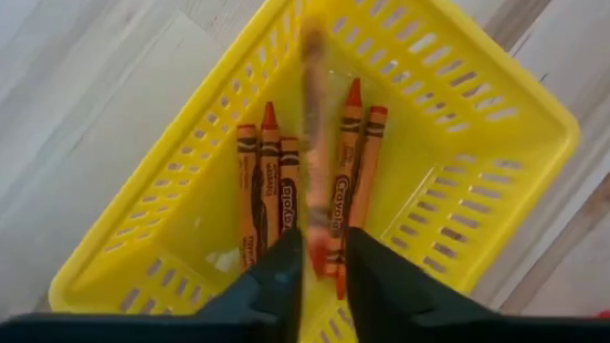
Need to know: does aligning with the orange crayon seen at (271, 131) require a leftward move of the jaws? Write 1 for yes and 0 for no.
1
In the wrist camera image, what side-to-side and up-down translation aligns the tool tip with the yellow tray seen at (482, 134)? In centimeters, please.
Right by 6.9 cm, then up by 2.3 cm
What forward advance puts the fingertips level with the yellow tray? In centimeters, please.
5.2 cm
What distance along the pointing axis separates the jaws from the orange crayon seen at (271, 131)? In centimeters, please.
6.0 cm
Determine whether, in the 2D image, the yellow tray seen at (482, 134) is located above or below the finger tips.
Above
